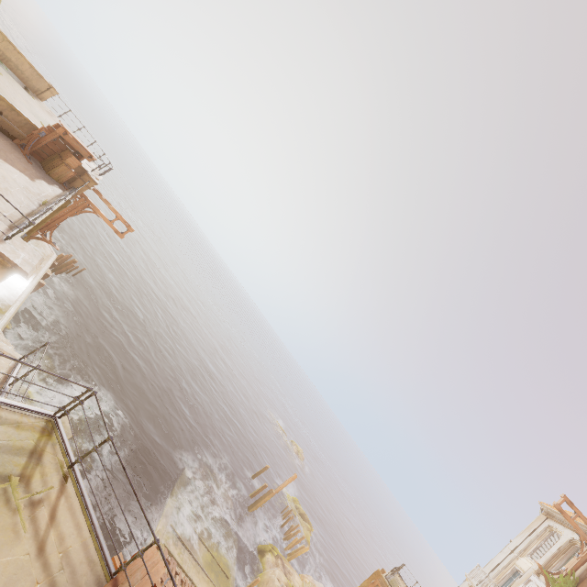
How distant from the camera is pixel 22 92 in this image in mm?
15070

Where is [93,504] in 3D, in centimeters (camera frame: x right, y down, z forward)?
(-1018, 1074, 1491)

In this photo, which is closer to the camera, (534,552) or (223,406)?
(534,552)

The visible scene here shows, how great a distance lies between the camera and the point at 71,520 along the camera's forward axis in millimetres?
5516

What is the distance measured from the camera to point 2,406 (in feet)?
18.7

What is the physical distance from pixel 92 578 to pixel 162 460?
20.1 m

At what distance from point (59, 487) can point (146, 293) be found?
43440 millimetres

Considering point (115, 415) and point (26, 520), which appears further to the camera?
point (115, 415)

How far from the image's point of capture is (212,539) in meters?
20.3

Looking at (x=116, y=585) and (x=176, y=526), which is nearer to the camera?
(x=116, y=585)

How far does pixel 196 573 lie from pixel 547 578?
21.1m

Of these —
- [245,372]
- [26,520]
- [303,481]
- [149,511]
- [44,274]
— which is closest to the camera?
[26,520]

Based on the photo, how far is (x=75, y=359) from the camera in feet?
69.4

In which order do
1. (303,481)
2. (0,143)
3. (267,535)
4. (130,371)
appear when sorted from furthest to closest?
1. (303,481)
2. (267,535)
3. (130,371)
4. (0,143)

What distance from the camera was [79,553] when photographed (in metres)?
5.26

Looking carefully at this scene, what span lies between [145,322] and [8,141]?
27205mm

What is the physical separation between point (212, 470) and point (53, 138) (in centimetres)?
2806

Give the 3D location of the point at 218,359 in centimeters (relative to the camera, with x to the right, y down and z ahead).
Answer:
(-1503, 1319, 5903)

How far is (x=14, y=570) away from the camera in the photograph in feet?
14.2

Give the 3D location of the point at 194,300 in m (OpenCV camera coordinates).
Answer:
(-25.83, 1.80, 76.88)

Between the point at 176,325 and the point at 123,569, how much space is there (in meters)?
45.7

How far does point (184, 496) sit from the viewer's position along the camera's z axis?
20.7 metres

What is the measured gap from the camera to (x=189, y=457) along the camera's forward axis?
26.2 meters
